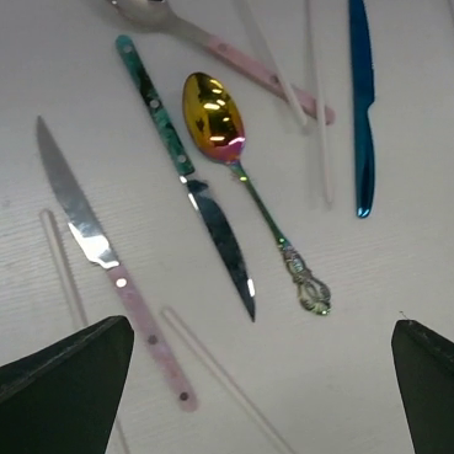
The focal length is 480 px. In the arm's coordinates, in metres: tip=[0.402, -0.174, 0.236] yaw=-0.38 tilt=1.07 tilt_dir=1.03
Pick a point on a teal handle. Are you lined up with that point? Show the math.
Teal handle: pixel (128, 53)
Where the gripper would land if lowered straight down: (192, 343)
Gap right in the picture ≈ -0.058 m
Gap up in the picture ≈ 0.212 m
Picture right, in the arm's axes = (cos(yaw), sin(yaw)) = (cos(-0.38), sin(-0.38)) = (0.929, -0.371)
Picture up, in the arm's axes = (-sin(yaw), cos(yaw)) = (0.371, 0.929)
Move = gap right * picture right + gap up * picture up = -0.058 * (0.929, -0.371) + 0.212 * (0.371, 0.929) = (0.025, 0.218) m
Target = tip + move = (0.402, -0.174) + (0.025, 0.218) = (0.427, 0.044) m
Length of the move = sqrt(0.025^2 + 0.218^2) = 0.219 m
Lined up (within 0.02 m)? 0.219 >= 0.02, so no
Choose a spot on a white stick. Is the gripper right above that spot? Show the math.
White stick: pixel (171, 318)
Where the gripper would land if lowered straight down: (192, 343)
Gap right in the picture ≈ -0.016 m
Gap up in the picture ≈ 0.017 m
Picture right, in the arm's axes = (cos(yaw), sin(yaw)) = (cos(-0.38), sin(-0.38)) = (0.929, -0.371)
Picture up, in the arm's axes = (-sin(yaw), cos(yaw)) = (0.371, 0.929)
Move = gap right * picture right + gap up * picture up = -0.016 * (0.929, -0.371) + 0.017 * (0.371, 0.929) = (-0.009, 0.022) m
Target = tip + move = (0.402, -0.174) + (-0.009, 0.022) = (0.393, -0.152) m
Length of the move = sqrt((-0.009)^2 + 0.022^2) = 0.024 m
Lined up (within 0.02 m)? 0.024 >= 0.02, so no
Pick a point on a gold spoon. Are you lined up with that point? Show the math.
Gold spoon: pixel (213, 117)
Where the gripper would land if lowered straight down: (192, 343)
Gap right in the picture ≈ 0.005 m
Gap up in the picture ≈ 0.159 m
Picture right, in the arm's axes = (cos(yaw), sin(yaw)) = (cos(-0.38), sin(-0.38)) = (0.929, -0.371)
Picture up, in the arm's axes = (-sin(yaw), cos(yaw)) = (0.371, 0.929)
Move = gap right * picture right + gap up * picture up = 0.005 * (0.929, -0.371) + 0.159 * (0.371, 0.929) = (0.064, 0.146) m
Target = tip + move = (0.402, -0.174) + (0.064, 0.146) = (0.466, -0.028) m
Length of the move = sqrt(0.064^2 + 0.146^2) = 0.159 m
Lined up (within 0.02 m)? 0.159 >= 0.02, so no
